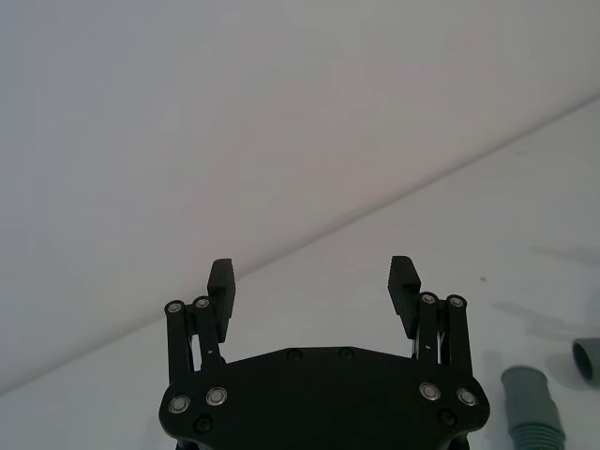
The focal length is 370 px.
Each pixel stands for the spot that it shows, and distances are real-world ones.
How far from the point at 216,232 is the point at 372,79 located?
24.7 cm

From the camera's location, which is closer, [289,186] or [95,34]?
[95,34]

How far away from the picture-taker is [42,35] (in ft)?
0.879

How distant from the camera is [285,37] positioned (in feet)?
1.175

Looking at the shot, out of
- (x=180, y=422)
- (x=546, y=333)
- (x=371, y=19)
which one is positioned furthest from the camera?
(x=371, y=19)

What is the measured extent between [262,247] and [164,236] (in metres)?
0.108

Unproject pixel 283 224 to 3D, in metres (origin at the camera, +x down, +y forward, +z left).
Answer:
(0.006, 0.426, 0.021)

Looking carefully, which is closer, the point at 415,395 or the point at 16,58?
the point at 415,395

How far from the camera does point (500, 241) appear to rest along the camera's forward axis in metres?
0.334

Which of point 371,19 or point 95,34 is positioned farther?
point 371,19

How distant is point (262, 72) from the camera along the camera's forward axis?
359 millimetres

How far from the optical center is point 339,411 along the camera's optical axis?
8.8 cm

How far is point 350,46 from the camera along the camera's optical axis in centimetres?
39.5

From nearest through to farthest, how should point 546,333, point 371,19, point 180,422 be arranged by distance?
1. point 180,422
2. point 546,333
3. point 371,19

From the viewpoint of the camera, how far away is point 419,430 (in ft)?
0.276

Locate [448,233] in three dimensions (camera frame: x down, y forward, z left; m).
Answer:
(0.014, 0.361, -0.144)

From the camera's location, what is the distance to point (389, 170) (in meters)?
0.480

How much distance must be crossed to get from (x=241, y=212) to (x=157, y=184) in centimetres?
9.2

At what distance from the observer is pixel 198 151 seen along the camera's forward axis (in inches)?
13.90

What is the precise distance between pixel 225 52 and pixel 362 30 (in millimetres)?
153

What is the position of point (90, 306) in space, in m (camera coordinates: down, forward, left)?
(0.086, 0.365, 0.210)

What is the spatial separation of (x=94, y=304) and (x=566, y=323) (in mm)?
406

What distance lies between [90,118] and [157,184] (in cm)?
7.7
